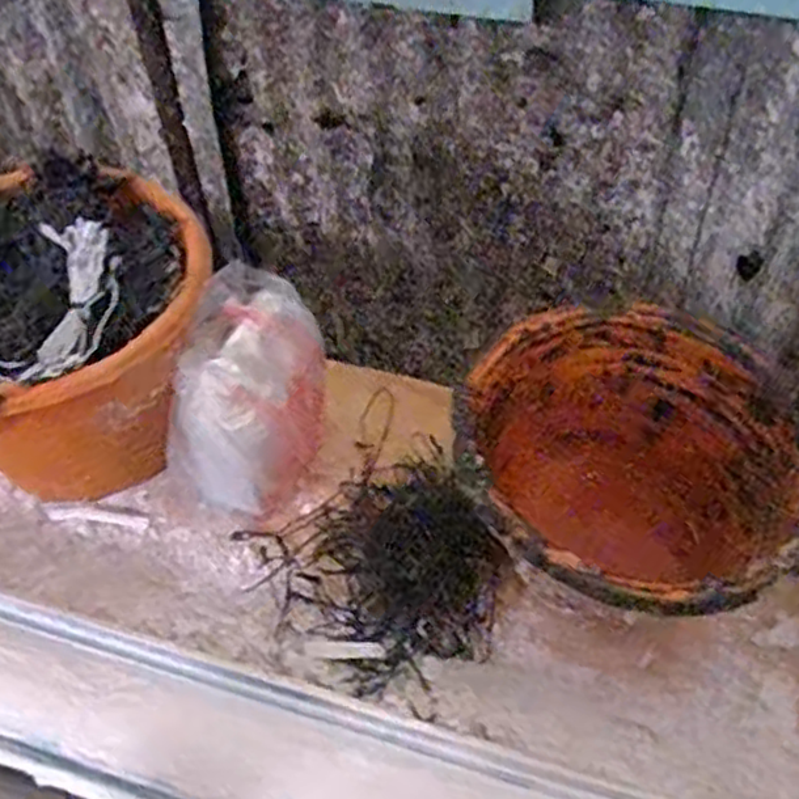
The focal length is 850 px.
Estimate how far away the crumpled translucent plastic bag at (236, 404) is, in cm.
71.2
